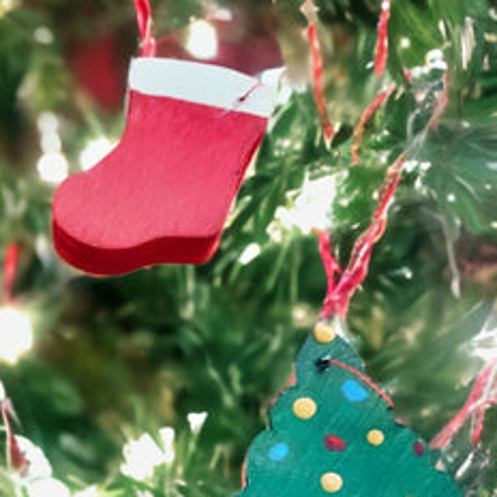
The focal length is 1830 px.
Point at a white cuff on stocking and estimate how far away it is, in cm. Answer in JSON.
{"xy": [202, 84], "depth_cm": 48.7}
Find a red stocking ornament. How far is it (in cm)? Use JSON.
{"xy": [163, 170], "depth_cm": 48.7}
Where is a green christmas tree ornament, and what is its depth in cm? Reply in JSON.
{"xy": [337, 476], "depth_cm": 48.7}
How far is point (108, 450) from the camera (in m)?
0.595
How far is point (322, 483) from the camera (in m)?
0.487
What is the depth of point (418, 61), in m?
0.534
